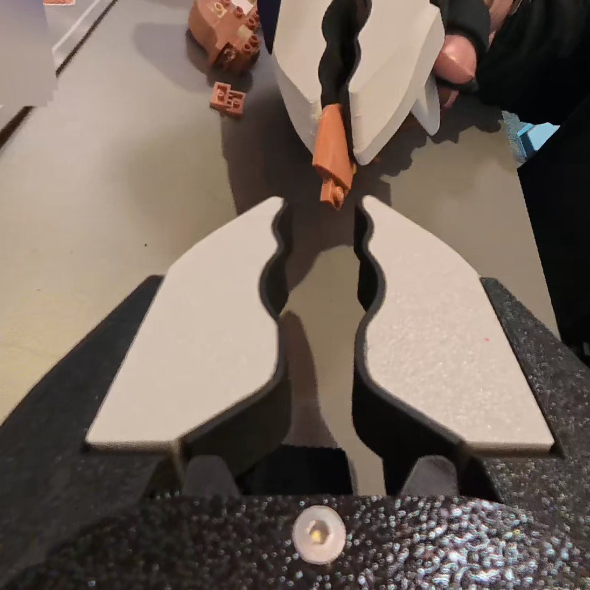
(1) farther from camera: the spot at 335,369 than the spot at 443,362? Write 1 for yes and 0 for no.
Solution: 1
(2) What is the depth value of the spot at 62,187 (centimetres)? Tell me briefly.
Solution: The depth is 16.2 centimetres.
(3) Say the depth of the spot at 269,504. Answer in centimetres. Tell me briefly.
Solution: The depth is 5.6 centimetres.
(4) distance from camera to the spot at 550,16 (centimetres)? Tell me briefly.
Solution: It's 28.7 centimetres away.
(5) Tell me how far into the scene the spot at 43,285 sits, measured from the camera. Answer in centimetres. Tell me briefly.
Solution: About 14.8 centimetres.
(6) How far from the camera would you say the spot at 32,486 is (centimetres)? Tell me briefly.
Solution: The camera is 6.3 centimetres from the spot at 32,486.
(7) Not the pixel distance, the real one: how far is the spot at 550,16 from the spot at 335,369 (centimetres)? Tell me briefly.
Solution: Best guess: 31.3 centimetres.
